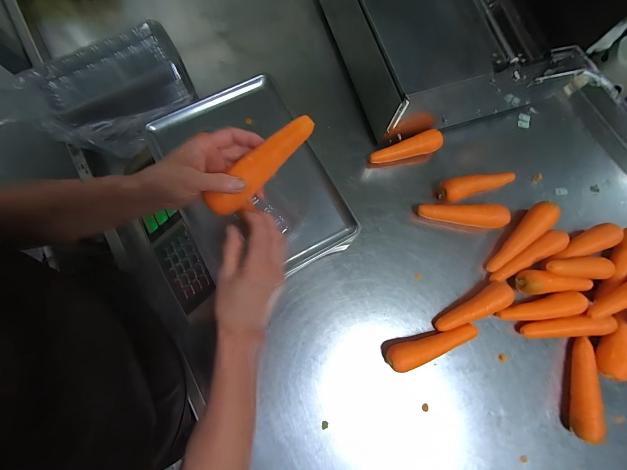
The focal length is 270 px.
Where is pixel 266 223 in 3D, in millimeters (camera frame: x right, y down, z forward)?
(-54, -14, 308)

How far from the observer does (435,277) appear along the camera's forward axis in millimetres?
553

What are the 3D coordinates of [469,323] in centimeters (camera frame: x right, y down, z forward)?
(30.1, 17.0, 52.0)

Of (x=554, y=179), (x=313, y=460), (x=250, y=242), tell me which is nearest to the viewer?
(x=250, y=242)

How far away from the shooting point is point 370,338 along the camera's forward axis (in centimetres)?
52.0

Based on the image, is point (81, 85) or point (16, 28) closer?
point (81, 85)

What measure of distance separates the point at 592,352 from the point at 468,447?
0.290 metres

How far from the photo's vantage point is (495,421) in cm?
48.8

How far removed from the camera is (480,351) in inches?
20.25

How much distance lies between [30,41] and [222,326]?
34.58 inches

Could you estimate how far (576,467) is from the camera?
48.0 cm

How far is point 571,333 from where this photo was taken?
1.651ft

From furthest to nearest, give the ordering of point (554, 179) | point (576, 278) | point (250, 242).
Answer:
point (554, 179)
point (576, 278)
point (250, 242)

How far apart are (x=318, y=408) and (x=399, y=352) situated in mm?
176

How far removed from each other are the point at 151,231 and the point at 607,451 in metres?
0.923

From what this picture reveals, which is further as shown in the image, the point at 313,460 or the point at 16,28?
the point at 16,28

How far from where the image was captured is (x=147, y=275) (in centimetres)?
52.9

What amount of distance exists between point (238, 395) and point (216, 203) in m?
0.225

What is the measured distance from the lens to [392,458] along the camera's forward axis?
0.469m

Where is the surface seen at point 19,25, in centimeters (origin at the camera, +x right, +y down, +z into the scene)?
(-69.4, -49.6, 63.5)

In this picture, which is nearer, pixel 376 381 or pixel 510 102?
pixel 376 381

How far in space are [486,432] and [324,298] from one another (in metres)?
0.370

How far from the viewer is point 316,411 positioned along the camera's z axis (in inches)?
18.95
